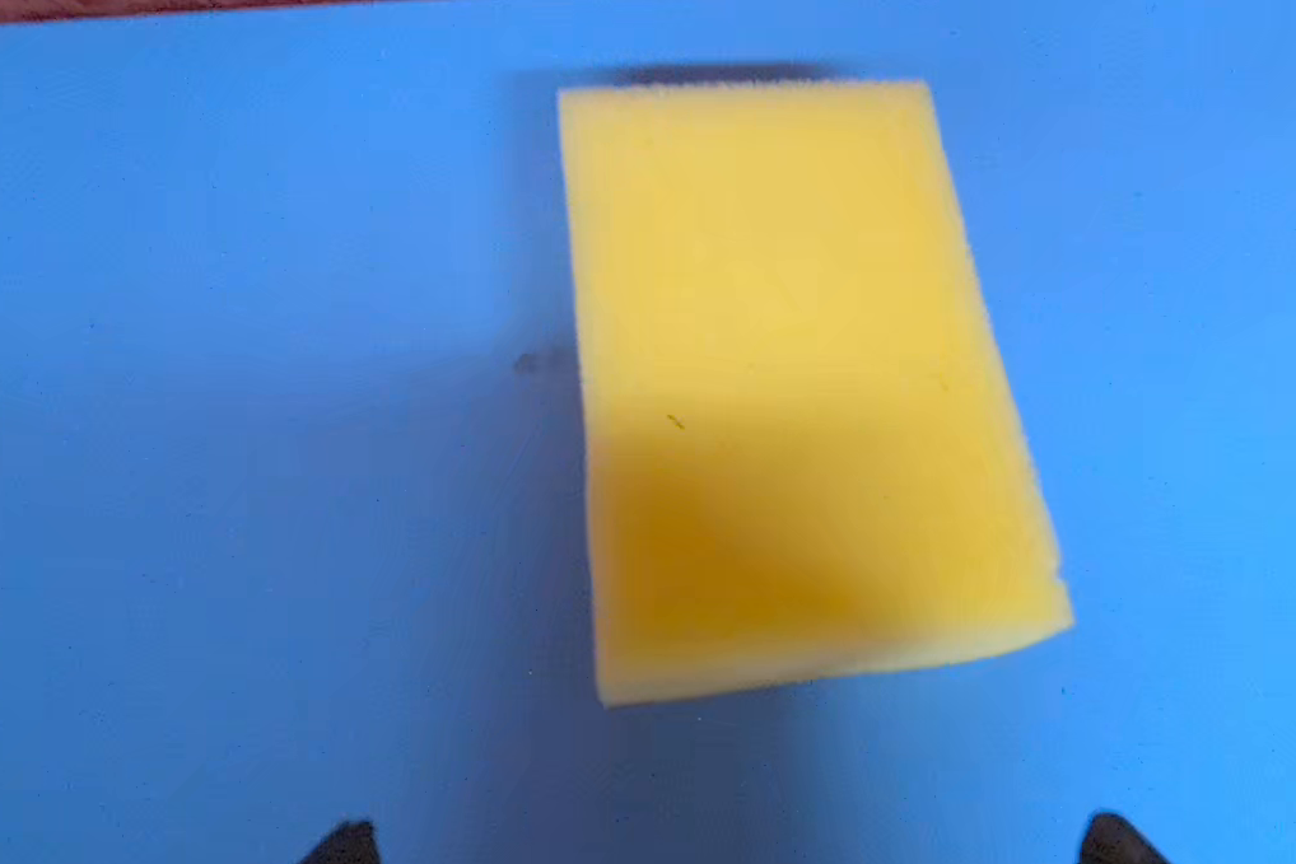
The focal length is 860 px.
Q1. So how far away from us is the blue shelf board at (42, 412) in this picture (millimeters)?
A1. I'd estimate 153 millimeters.

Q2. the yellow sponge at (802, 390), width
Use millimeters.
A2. Just about 71 millimeters.

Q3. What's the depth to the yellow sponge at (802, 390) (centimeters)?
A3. Maybe 14.1 centimeters.

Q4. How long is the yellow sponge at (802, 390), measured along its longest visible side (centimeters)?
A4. I'd say 10.2 centimeters.

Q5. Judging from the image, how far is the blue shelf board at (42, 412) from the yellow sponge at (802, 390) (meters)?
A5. Around 0.135 meters.

